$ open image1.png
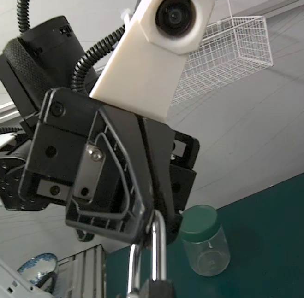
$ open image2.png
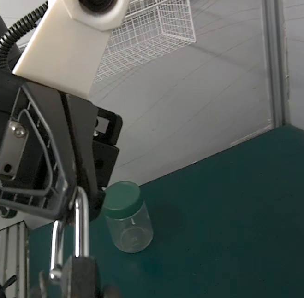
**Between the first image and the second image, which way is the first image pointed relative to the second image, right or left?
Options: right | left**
left

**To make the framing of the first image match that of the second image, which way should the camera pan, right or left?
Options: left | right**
right

